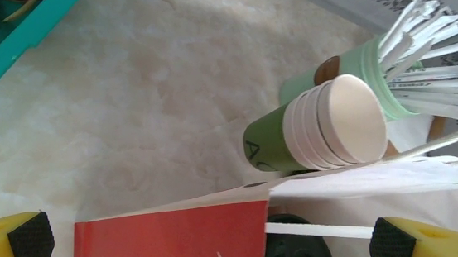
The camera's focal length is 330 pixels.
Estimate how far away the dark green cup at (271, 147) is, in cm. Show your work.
Actual size ≈ 6.6 cm
Edges: (263, 116), (278, 171)
Apparent size = sqrt((278 - 263)^2 + (171 - 116)^2) = 57 px
Depth = focal length * actual size / apparent size = 330 * 6.6 / 57 = 38.2 cm
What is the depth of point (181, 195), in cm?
36.1
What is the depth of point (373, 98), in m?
0.334
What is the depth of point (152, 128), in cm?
36.4
